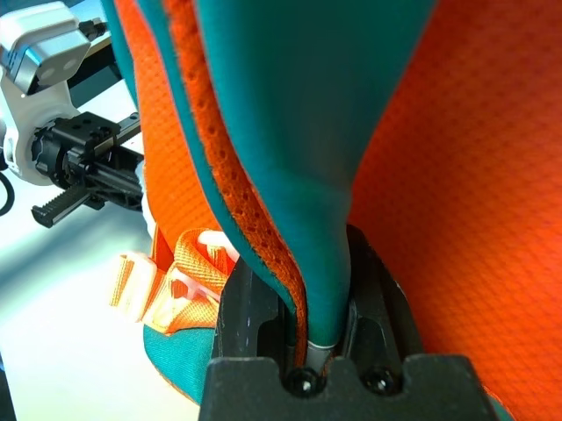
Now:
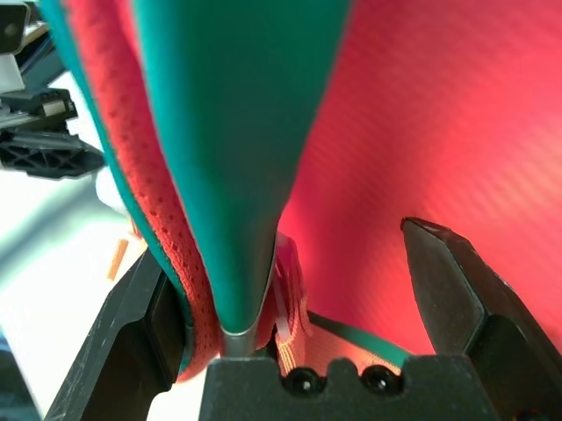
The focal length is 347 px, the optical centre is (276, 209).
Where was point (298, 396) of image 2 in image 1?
on the gripper
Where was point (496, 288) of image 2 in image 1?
on the gripper
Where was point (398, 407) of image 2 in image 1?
on the gripper
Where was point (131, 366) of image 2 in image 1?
on the gripper
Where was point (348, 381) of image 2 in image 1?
on the gripper
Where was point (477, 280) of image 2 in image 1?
on the gripper
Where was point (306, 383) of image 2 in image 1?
on the gripper
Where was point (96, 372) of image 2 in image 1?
on the gripper
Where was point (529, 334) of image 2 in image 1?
on the gripper
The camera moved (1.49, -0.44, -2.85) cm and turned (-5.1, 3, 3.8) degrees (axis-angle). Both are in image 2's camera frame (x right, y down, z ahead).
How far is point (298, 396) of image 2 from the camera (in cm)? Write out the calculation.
In image 1: it moves with the camera, so can't triangulate
Estimated depth: about 5.8 cm
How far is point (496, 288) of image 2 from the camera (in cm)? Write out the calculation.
In image 1: it moves with the camera, so can't triangulate
Estimated depth: about 7.9 cm
